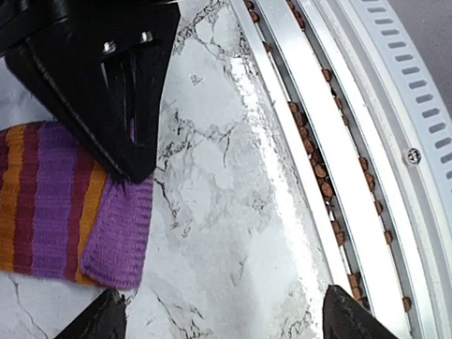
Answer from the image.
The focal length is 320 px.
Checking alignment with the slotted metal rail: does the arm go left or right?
right

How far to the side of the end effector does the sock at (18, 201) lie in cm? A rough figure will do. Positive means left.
11

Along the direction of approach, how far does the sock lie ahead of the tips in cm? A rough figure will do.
5

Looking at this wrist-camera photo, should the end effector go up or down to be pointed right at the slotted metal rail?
up

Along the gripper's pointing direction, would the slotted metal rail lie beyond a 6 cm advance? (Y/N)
Y

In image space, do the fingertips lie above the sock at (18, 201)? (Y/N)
N

